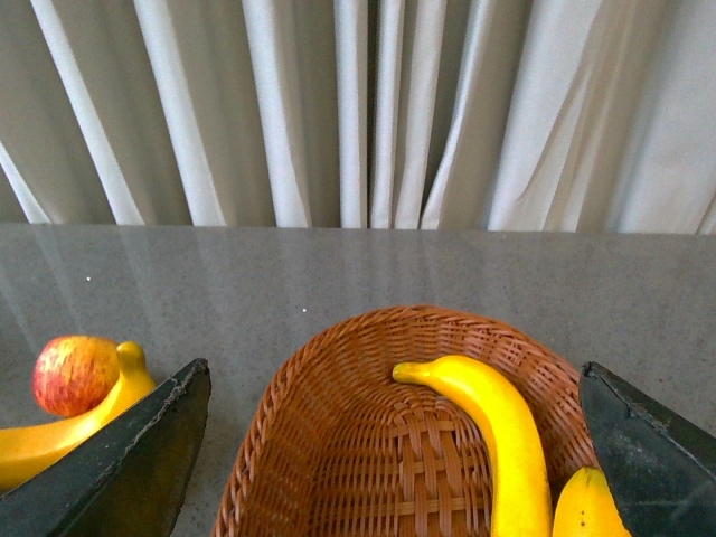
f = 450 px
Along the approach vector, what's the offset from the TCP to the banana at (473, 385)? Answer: Looks like 6.9 inches.
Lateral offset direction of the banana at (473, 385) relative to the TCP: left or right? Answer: Looks like right.
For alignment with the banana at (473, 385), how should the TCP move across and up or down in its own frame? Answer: Go 3.1 inches to the right and 6.8 inches down.
